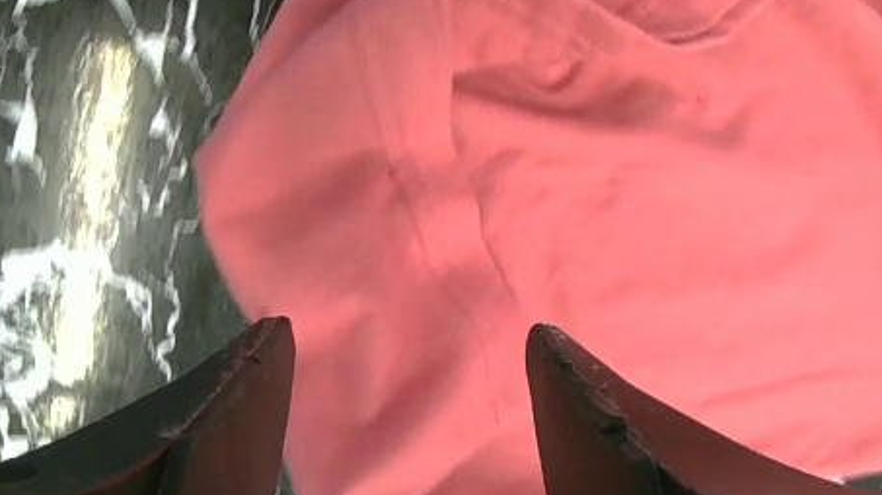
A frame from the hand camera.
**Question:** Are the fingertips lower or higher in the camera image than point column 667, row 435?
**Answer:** higher

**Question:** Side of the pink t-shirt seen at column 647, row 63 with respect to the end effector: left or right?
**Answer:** right

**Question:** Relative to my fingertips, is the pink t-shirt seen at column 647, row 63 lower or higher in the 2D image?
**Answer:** higher

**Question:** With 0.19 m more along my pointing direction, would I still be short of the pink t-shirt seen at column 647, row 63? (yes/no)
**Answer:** no

